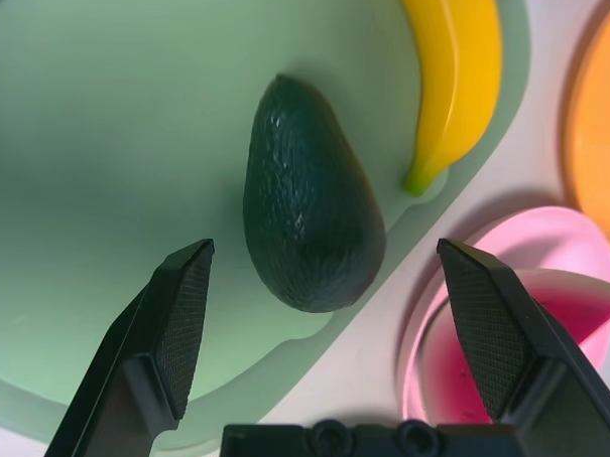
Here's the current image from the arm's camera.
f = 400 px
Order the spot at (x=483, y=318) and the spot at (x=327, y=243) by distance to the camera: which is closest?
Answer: The spot at (x=483, y=318).
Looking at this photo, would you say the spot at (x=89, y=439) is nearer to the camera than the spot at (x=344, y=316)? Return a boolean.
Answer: True
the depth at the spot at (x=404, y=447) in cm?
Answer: About 5.8 cm.
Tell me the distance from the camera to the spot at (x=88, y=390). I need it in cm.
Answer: About 7.2 cm.
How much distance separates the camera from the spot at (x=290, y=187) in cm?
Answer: About 14.4 cm.
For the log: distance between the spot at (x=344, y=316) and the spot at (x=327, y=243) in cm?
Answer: About 8.1 cm.
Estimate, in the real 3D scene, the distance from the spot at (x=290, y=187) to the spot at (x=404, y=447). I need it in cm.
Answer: About 10.0 cm.
